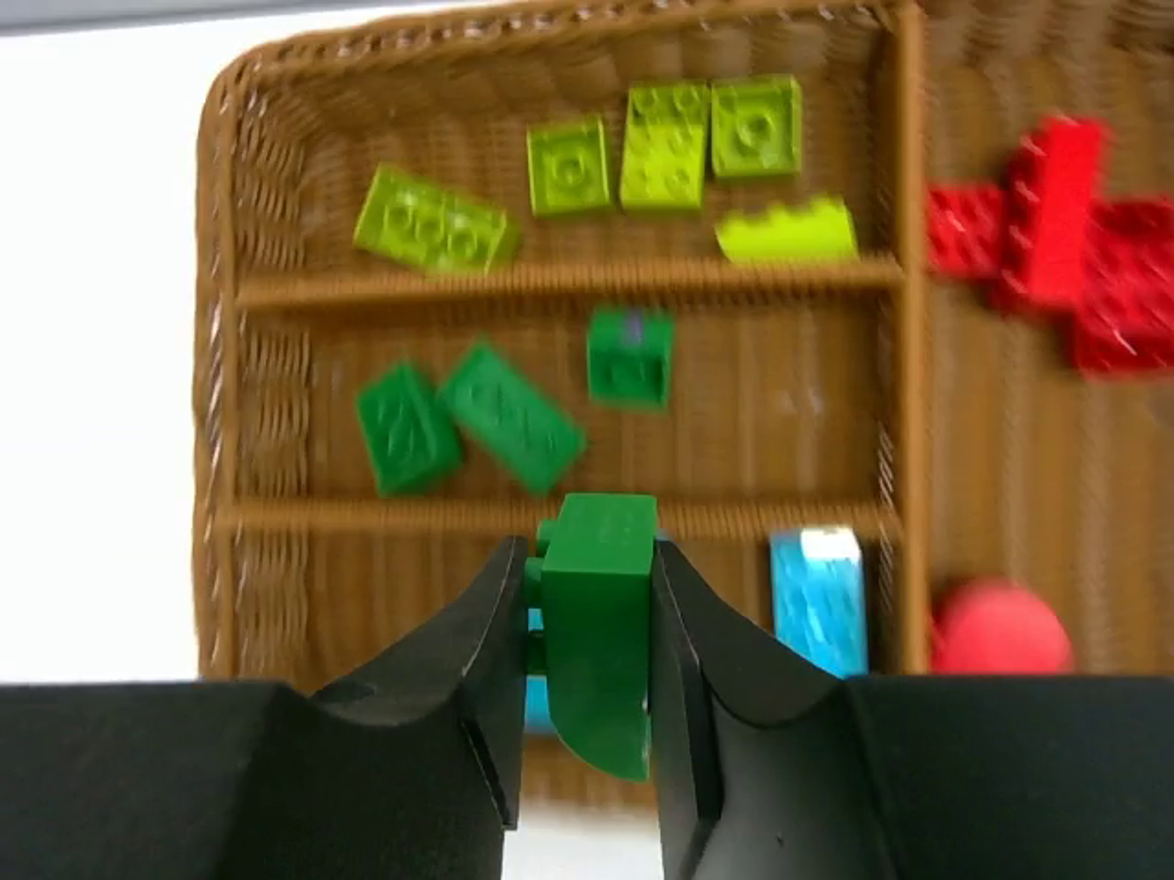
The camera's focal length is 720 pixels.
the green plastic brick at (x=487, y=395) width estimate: 1.2 inches
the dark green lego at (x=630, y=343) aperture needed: 1.3 inches
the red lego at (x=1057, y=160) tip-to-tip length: 2.5 inches
